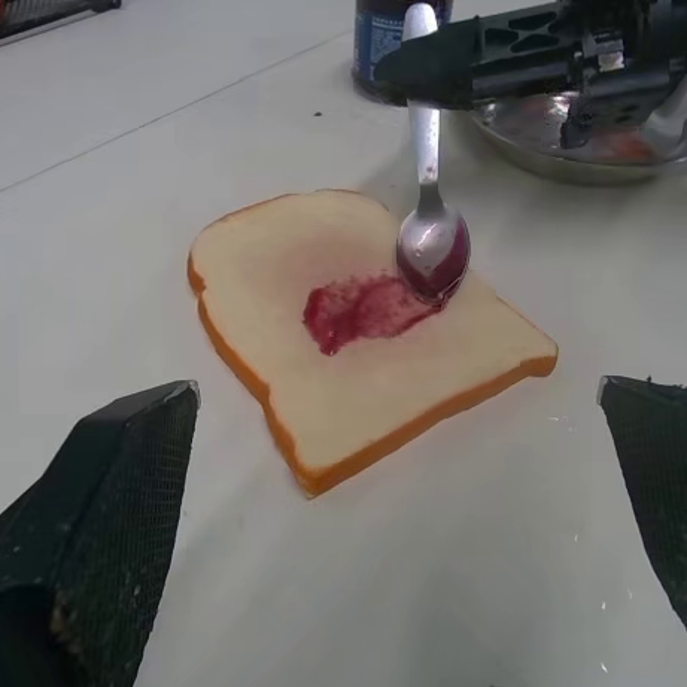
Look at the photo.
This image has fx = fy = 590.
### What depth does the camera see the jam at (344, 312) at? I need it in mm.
about 225 mm

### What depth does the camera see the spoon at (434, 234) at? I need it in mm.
about 222 mm

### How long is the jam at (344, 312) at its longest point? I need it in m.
about 0.045 m

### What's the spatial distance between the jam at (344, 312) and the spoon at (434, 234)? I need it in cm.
about 4.5 cm

